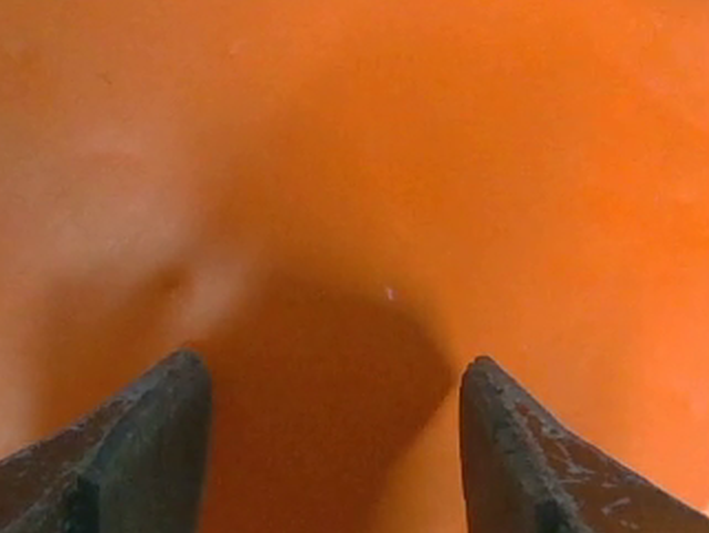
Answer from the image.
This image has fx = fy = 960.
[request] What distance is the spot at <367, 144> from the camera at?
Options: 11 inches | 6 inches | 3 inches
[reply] 6 inches
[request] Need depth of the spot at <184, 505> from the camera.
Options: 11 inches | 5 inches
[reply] 5 inches
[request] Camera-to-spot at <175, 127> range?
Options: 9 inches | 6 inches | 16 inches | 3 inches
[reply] 6 inches
